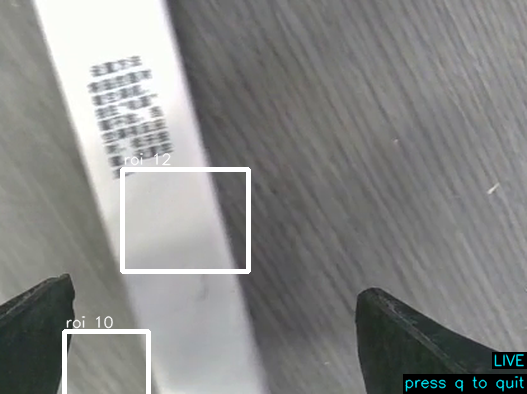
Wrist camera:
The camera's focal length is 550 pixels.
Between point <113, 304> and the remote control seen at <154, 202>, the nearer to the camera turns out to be the remote control seen at <154, 202>.
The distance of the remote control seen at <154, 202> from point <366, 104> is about 7 centimetres.
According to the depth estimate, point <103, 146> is 13 centimetres from the camera.
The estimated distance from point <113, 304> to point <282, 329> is 5 centimetres.
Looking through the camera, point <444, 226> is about 17 centimetres away.
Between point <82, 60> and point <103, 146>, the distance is 2 centimetres.
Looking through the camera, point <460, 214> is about 17 centimetres away.
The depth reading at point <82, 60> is 13 centimetres.
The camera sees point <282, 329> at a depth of 17 centimetres.
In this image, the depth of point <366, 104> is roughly 16 centimetres.
